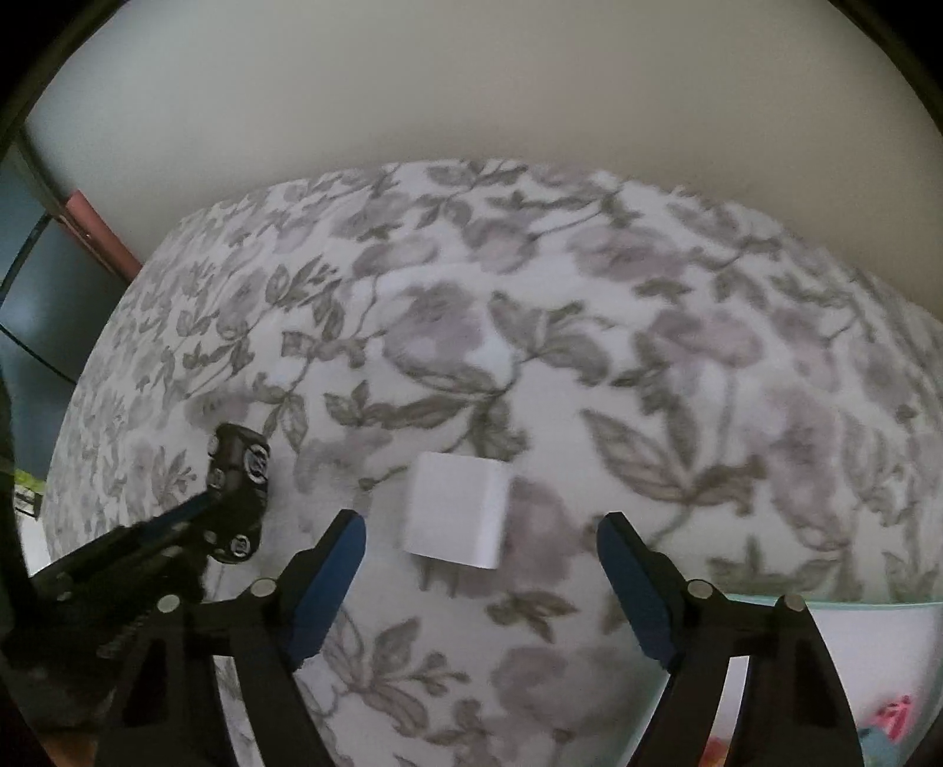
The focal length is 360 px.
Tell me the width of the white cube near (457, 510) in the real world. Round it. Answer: 4 cm
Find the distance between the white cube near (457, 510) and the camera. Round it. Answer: 13 cm
